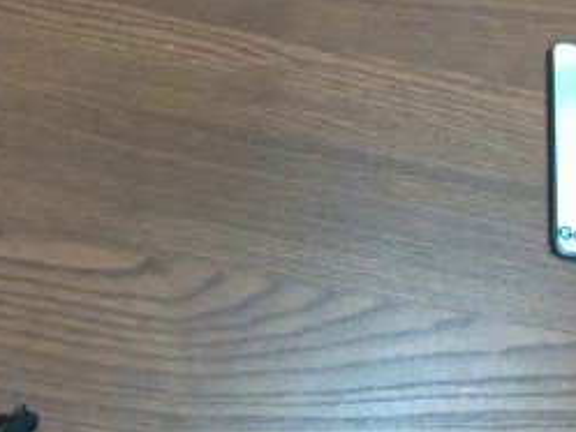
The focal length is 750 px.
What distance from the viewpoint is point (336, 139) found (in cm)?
46.4

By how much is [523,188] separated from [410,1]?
0.15 m

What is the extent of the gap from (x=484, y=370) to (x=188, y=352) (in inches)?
6.35

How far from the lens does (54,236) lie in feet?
1.42

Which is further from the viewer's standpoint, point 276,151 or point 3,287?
point 276,151

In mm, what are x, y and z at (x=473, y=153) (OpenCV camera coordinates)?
(118, -39, 465)

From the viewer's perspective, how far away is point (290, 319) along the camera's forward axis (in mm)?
419

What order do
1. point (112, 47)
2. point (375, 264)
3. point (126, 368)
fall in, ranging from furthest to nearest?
1. point (112, 47)
2. point (375, 264)
3. point (126, 368)

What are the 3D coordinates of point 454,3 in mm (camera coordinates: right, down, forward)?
(117, -149, 511)

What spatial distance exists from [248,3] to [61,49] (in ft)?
0.39

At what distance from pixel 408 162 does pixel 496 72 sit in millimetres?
96

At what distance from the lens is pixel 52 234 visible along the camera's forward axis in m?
0.43

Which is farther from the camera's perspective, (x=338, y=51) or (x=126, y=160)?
(x=338, y=51)

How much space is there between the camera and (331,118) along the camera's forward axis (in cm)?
46.9

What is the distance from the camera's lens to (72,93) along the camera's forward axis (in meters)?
0.47

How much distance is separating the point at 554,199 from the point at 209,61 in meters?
0.23

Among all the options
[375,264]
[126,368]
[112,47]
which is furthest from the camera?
[112,47]

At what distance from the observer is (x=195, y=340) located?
41.2 centimetres

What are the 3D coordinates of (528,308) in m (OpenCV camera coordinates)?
(0.141, 0.054, 0.427)

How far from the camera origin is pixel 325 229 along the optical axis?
440mm

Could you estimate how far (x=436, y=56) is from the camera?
49.2 centimetres

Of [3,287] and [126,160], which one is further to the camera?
[126,160]

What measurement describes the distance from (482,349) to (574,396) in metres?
0.06
